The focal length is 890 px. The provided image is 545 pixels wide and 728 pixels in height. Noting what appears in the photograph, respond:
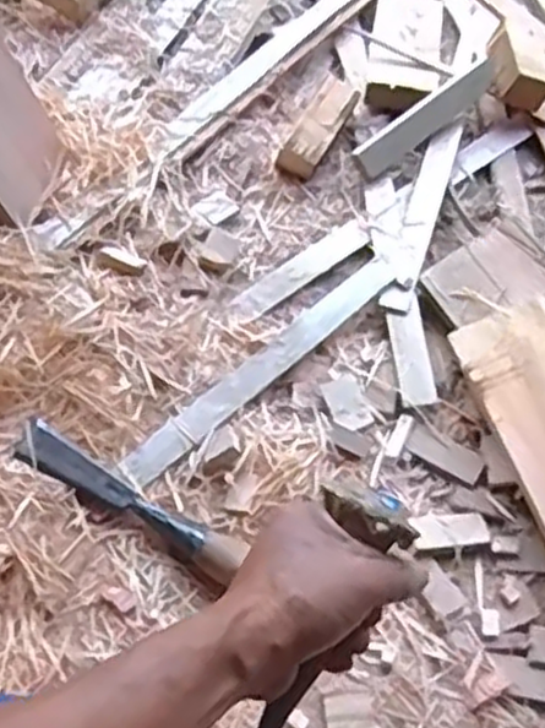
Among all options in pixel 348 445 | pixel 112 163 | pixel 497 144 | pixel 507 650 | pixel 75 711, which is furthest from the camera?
pixel 497 144

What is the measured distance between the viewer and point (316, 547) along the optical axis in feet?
1.527

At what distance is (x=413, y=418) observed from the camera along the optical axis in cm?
81.9

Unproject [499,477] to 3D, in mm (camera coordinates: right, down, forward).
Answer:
(203, 101, 800)

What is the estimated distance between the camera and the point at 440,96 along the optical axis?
0.980 m

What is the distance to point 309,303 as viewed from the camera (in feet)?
2.912

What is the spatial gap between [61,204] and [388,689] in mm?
553

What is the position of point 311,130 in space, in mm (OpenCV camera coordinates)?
(42, -251, 962)

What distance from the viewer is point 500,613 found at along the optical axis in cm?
73.2

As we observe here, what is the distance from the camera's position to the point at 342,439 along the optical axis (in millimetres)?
802

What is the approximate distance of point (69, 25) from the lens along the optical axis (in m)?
1.042

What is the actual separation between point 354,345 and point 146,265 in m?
0.220

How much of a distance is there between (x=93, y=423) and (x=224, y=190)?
0.304 metres

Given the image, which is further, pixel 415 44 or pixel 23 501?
pixel 415 44

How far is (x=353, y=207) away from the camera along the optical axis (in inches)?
37.63

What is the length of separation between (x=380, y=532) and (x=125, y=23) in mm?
769

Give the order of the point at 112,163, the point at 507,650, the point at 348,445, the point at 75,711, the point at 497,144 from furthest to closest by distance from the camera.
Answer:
the point at 497,144 → the point at 112,163 → the point at 348,445 → the point at 507,650 → the point at 75,711

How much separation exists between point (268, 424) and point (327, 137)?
1.131 feet

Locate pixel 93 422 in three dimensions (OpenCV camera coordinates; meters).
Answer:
(-0.159, 0.052, 0.789)

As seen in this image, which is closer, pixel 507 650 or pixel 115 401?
pixel 507 650

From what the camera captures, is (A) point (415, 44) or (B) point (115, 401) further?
(A) point (415, 44)

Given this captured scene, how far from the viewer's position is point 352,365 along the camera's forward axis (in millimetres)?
846
